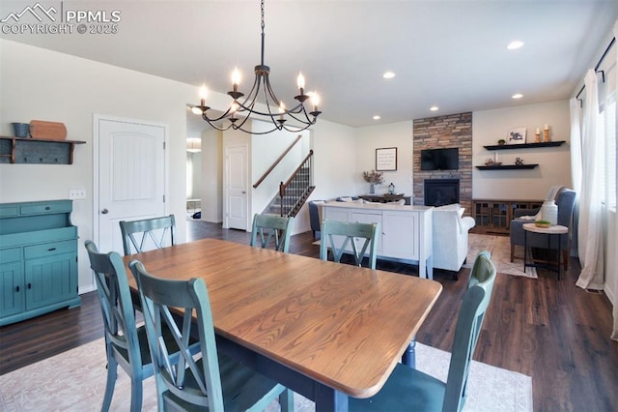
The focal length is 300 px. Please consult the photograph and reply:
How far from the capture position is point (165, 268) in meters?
1.82

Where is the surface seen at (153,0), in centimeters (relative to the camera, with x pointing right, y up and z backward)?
(-123, 162, -241)

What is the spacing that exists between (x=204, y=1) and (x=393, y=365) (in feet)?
9.25

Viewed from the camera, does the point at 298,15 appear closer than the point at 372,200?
Yes

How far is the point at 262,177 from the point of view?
749 cm

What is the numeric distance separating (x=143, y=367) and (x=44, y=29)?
3253mm

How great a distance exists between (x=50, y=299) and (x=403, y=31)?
4292 mm

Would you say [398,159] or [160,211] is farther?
[398,159]

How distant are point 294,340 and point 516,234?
4759 millimetres

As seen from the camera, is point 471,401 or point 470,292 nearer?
point 470,292

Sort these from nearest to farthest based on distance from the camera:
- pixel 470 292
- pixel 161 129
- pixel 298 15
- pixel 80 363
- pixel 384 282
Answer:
1. pixel 470 292
2. pixel 384 282
3. pixel 80 363
4. pixel 298 15
5. pixel 161 129

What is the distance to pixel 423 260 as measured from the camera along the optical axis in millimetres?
3646

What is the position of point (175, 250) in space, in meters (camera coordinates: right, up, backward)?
(-1.01, -0.33, -2.29)

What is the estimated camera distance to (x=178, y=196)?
4.43 metres

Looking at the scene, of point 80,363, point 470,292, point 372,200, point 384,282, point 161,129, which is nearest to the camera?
point 470,292

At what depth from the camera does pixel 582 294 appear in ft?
10.9

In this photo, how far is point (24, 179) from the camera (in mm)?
3098

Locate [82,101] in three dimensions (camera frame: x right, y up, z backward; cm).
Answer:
(-258, 119, -347)

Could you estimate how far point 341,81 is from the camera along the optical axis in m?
4.50

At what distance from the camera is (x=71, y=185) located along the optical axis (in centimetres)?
344

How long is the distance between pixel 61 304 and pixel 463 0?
15.0ft

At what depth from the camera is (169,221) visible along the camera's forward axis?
2590 mm

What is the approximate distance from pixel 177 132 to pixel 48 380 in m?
3.22
